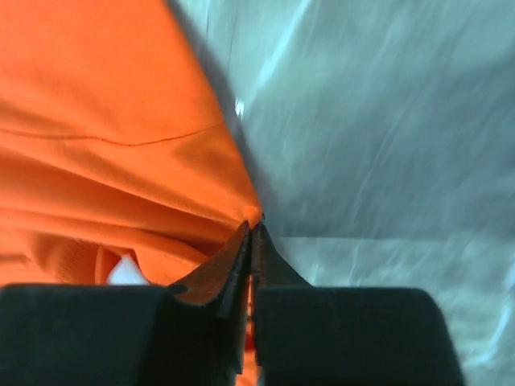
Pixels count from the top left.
Looking down the gripper's axis, the fingertips are behind the cloth seen at [122, 164] by 0.6 inches.
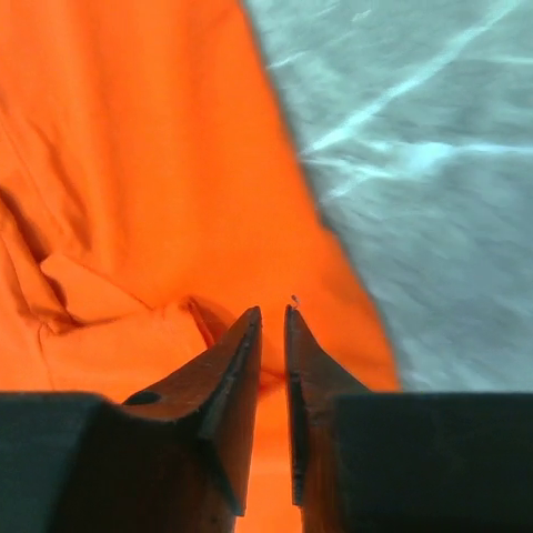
Looking down the gripper's axis, the fingertips are behind the cloth seen at [117, 199] by 2.2 inches.
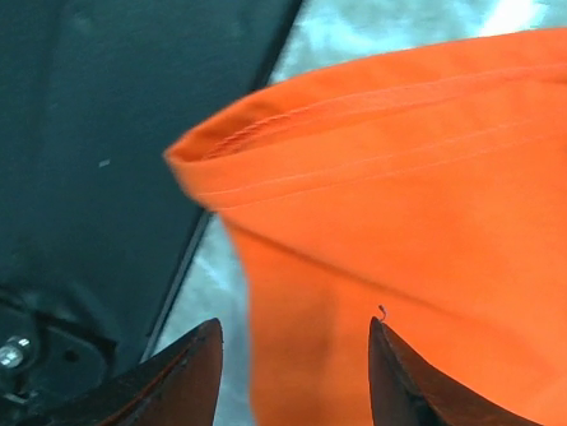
Looking down the gripper's axis, the fingertips are behind the cloth seen at [480, 189] by 2.0 inches.
